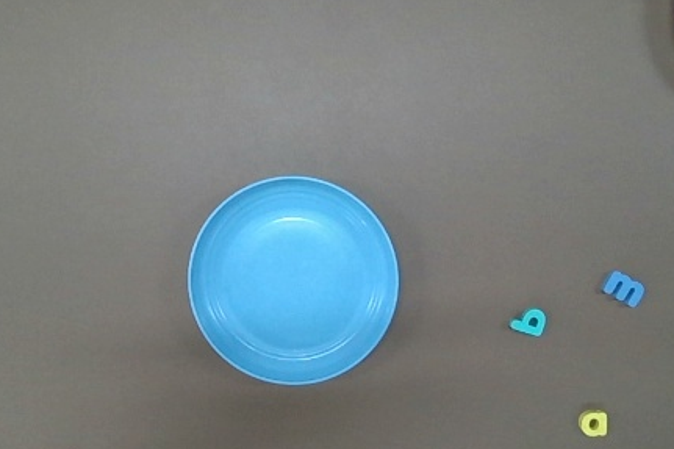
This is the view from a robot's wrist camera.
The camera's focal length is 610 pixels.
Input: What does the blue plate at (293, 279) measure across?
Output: 7.8 in
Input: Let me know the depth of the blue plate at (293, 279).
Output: 23.2 in
